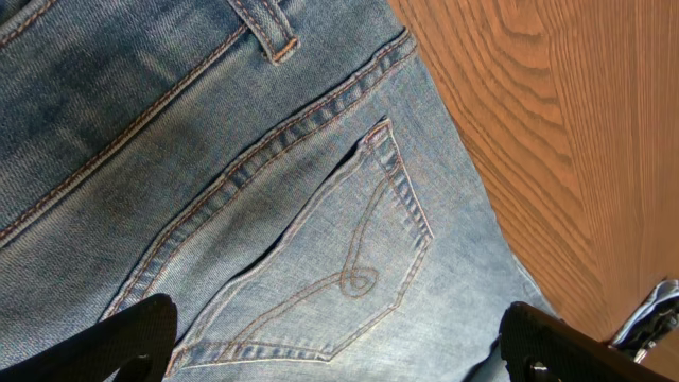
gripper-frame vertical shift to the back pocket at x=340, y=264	down by 6.6 cm
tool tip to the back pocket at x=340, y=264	12.6 cm
